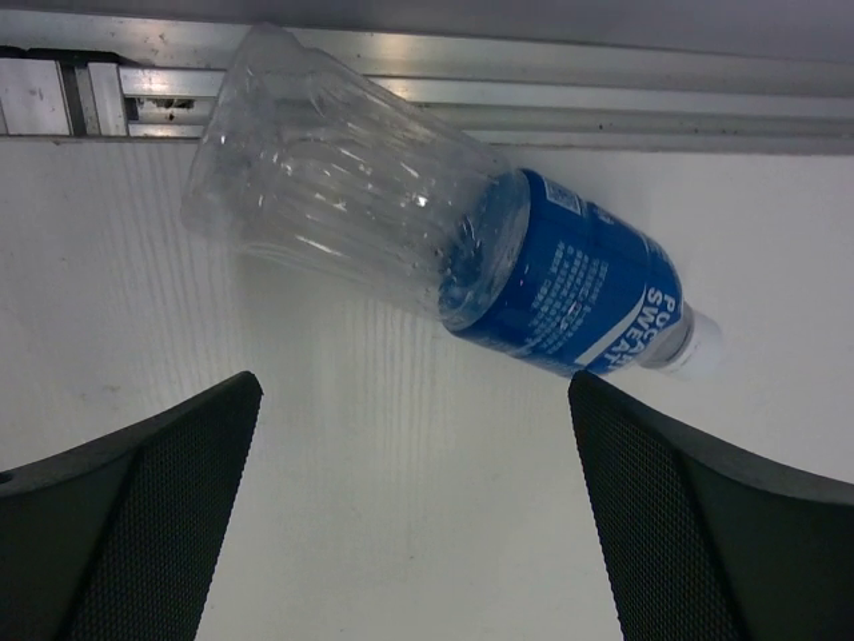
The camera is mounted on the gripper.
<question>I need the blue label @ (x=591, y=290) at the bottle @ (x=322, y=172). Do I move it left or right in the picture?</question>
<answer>left</answer>
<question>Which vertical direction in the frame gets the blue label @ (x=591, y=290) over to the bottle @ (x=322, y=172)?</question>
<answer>up</answer>
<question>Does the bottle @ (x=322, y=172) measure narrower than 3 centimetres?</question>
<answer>no</answer>
